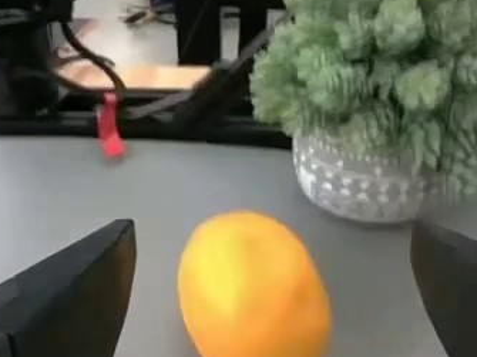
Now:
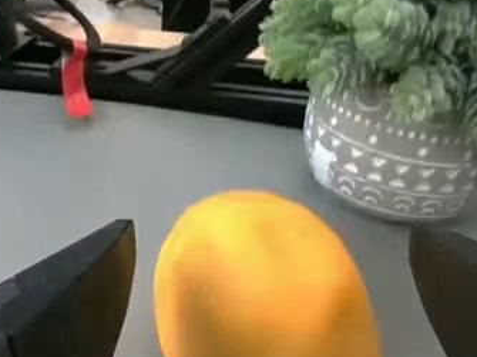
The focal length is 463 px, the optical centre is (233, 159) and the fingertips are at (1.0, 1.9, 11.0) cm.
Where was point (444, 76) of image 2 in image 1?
[379, 118]
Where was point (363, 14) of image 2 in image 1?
[314, 81]
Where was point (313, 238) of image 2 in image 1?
[281, 246]
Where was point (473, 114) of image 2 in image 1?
[405, 144]
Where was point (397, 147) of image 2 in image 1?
[359, 168]
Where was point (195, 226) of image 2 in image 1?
[199, 242]
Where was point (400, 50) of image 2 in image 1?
[345, 103]
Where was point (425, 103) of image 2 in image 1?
[363, 140]
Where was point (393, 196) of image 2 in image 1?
[361, 206]
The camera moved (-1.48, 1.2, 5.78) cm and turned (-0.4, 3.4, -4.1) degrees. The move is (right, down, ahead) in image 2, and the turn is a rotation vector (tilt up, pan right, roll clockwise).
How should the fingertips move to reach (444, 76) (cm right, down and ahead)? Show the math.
Match in image 1: (379, 118)
Lens distortion: small
With the camera's turn undone = (379, 118) rotated by (0.4, -3.4, 4.1) degrees = (352, 125)
Parallax in x = 352 − 444 = -92 px
Pixels from centre = 352 − 233 = 119 px
Depth = (focal length × move right − pixels from centre × move ahead) / parallax = (463 × (-1.48) − 119 × 5.78) / (-92) = (-685.24 − 687.82) / (-92) = -1373.06 / (-92) = 14.9 cm
Right of the camera = (x − centre x) × depth / focal length = (444 − 233) × 14.9 / 463 = 6.8 cm
Down from the camera = (y − centre y) × depth / focal length = (76 − 159) × 14.9 / 463 = -2.7 cm
From the fingertips = (right, down, depth) − fingertips = (6.8, -2.7, 14.9) − (1.0, 1.9, 11.0) = (5.8, -4.6, 3.9) cm
Between the fingers? no
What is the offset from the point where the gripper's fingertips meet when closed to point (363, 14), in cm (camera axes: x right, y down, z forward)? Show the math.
Match in image 1: (314, 81)
Lens distortion: small
With the camera's turn undone = (314, 81) rotated by (0.4, -3.4, 4.1) degrees = (291, 83)
Parallax in x = 291 − 363 = -72 px
Pixels from centre = 291 − 233 = 58 px
Depth = (focal length × move right − pixels from centre × move ahead) / parallax = (463 × (-1.48) − 58 × 5.78) / (-72) = (-685.24 − 335.24) / (-72) = -1020.48 / (-72) = 14.2 cm
Right of the camera = (x − centre x) × depth / focal length = (363 − 233) × 14.2 / 463 = 4.0 cm
Down from the camera = (y − centre y) × depth / focal length = (14 − 159) × 14.2 / 463 = -4.4 cm
From the fingertips = (right, down, depth) − fingertips = (4.0, -4.4, 14.2) − (1.0, 1.9, 11.0) = (3.0, -6.3, 3.2) cm
Between the fingers? no
